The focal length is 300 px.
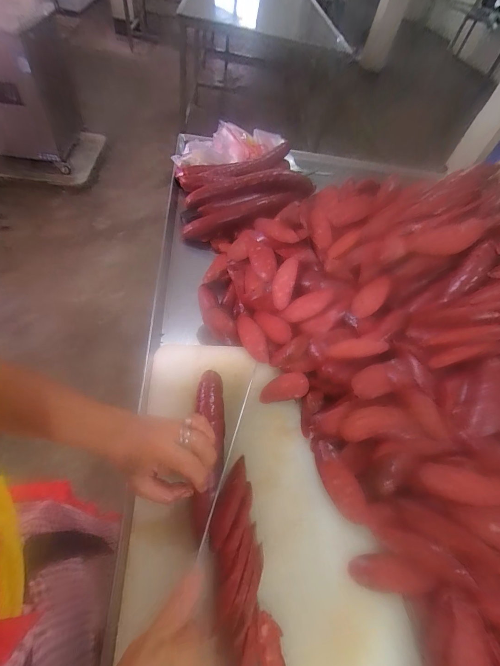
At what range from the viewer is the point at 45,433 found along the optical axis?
0.310m

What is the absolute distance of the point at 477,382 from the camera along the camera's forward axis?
1.081 feet

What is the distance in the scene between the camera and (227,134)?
0.822 meters

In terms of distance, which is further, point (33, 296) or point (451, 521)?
point (33, 296)

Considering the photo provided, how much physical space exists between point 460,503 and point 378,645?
0.164 metres

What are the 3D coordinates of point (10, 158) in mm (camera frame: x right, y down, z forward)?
(-1449, -1058, 1842)

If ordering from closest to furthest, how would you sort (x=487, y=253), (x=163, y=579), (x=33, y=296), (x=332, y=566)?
(x=163, y=579) < (x=332, y=566) < (x=487, y=253) < (x=33, y=296)

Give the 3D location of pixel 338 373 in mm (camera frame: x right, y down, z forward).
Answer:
(124, 57, 415)

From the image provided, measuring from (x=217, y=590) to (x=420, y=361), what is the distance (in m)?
0.332

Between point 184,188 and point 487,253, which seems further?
point 184,188

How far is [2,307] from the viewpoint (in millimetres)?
1502

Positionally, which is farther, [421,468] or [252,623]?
[421,468]

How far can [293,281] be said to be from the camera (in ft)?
1.569

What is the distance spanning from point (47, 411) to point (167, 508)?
0.167m

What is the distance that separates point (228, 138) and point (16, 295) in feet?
4.545

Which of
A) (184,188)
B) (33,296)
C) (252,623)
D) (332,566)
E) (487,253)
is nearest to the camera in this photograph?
(252,623)

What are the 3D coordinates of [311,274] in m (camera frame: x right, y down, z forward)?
(0.100, -0.095, 0.481)

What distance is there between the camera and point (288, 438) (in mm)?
403

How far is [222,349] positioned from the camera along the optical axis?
46.3cm

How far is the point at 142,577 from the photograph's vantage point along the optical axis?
0.296m

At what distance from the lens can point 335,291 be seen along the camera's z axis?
452 millimetres

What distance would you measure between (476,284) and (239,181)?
527mm

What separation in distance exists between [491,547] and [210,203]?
69.9 cm
